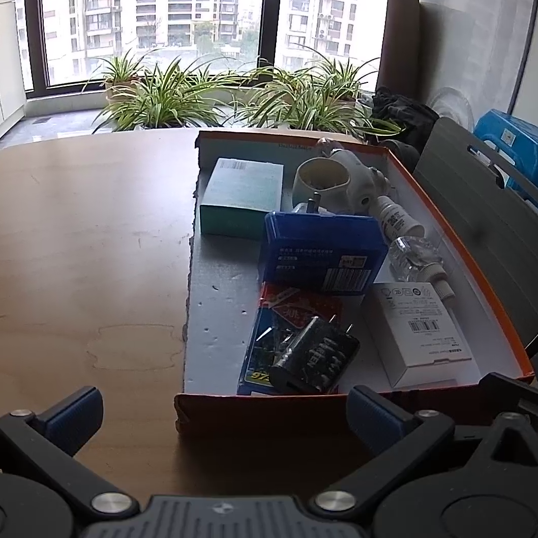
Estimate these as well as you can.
Operator: To put the orange-rimmed box at pixel column 477, row 281 dead centre, is aiming the camera a bit more to the right the correct fix? Format: JSON
Robot: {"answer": "yes"}
Operator: A card covers exactly one half of the image, right or left. Which half must it be if the part of the white carton at pixel column 421, row 332 is hidden? Format: JSON
Robot: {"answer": "right"}
